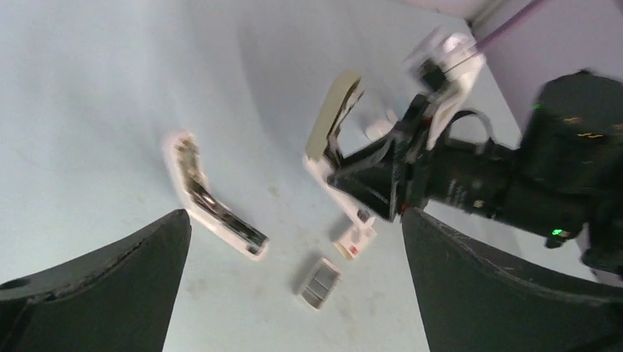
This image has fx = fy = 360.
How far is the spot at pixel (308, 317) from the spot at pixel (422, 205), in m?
0.20 m.
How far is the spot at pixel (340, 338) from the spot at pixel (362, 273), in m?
0.08 m.
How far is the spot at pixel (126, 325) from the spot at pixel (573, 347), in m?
0.10 m.
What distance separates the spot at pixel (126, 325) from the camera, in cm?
9 cm.
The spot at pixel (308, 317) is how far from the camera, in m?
0.41 m.
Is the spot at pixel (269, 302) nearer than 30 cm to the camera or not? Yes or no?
No.
